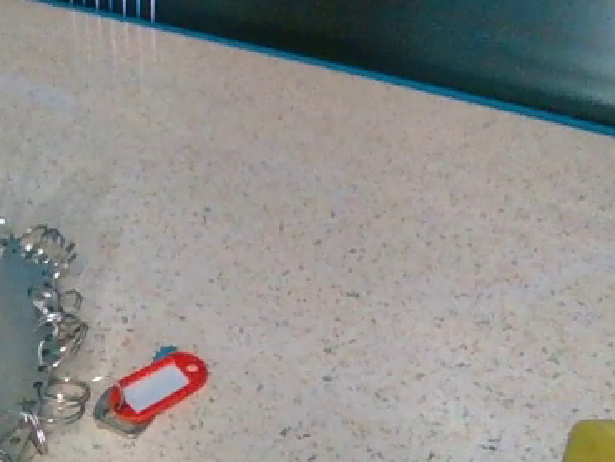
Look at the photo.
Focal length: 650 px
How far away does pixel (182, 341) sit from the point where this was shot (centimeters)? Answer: 31.1 centimeters
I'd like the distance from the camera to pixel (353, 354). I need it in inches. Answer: 12.6 inches
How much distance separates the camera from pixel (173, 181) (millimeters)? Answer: 420 millimeters
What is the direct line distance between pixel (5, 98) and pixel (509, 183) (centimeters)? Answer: 38.5 centimeters
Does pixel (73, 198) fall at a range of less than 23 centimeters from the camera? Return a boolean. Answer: false
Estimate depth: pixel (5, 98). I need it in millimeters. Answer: 490 millimeters
